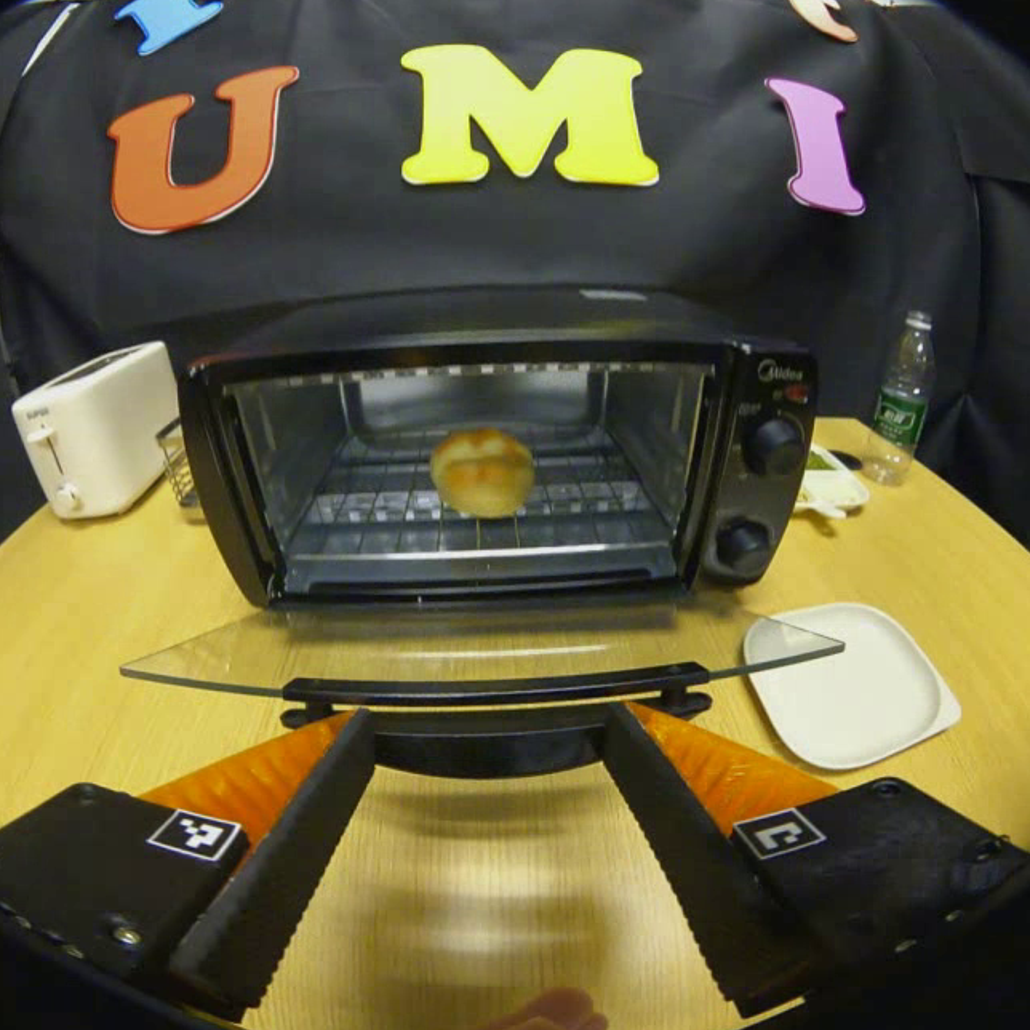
Find the distance between the bun at (482, 472) and the camera. Measure in mm. Format: JSON
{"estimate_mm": 319}

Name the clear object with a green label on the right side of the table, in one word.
Bottle

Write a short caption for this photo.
A gripper faces an open toaster oven with a bun inside.

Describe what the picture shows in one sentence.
A two-fingered gripper is in front of a black oven with its glass door open and bread on the rack, on a wooden table with a white toaster, a white plate and a bottle, and colorful letters on a black backdrop behind.

How wide is the bun at (482, 472), so I know how far to open the claw? Measure in mm. Format: JSON
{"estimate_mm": 66}

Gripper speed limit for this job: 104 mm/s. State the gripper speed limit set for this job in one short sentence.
The gripper speed limit is 104 mm/s.

